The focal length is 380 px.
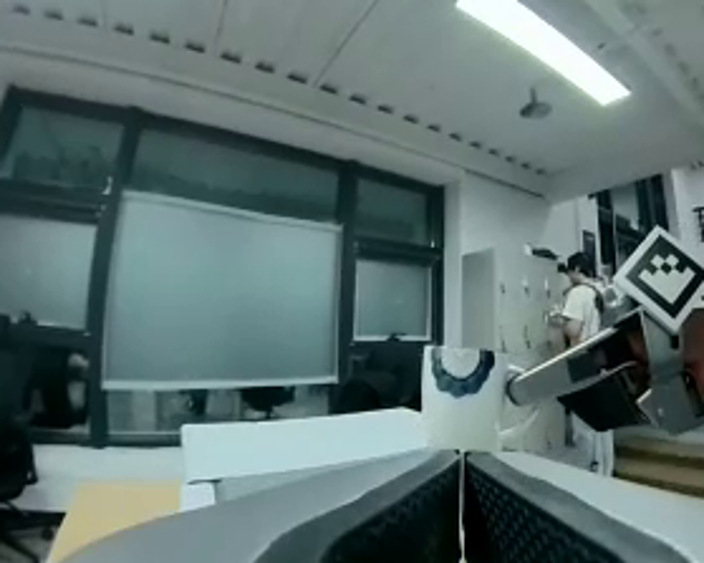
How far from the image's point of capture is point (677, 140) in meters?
2.387

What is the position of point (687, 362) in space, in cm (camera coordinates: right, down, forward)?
(25.3, 6.8, 21.7)

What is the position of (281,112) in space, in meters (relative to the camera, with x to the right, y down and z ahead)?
(-0.546, -1.200, 2.662)

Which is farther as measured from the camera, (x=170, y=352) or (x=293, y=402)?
(x=293, y=402)

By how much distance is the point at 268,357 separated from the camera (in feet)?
9.613

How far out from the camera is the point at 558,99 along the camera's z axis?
2401mm

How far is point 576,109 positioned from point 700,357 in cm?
304.8

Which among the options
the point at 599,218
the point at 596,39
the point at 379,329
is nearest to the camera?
the point at 596,39

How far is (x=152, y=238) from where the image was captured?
8.741ft

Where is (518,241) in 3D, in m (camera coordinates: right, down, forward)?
(1.679, -0.414, 3.591)

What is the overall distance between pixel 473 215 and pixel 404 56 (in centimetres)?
163.3

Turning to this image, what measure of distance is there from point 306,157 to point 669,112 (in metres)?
3.084

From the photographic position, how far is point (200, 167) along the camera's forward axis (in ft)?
9.467

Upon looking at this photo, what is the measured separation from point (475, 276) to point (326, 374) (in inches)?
57.67

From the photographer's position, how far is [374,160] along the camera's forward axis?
3.230 metres

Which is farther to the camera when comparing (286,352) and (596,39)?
(286,352)

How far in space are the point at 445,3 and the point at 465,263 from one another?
204.8 cm

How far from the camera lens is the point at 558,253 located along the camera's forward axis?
3.842 meters

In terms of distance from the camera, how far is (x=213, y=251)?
2.838 metres

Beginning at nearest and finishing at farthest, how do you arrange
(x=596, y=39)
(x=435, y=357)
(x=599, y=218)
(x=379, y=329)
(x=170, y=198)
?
(x=435, y=357) < (x=596, y=39) < (x=170, y=198) < (x=379, y=329) < (x=599, y=218)

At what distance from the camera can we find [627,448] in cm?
249.9

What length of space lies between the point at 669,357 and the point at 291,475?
438 mm
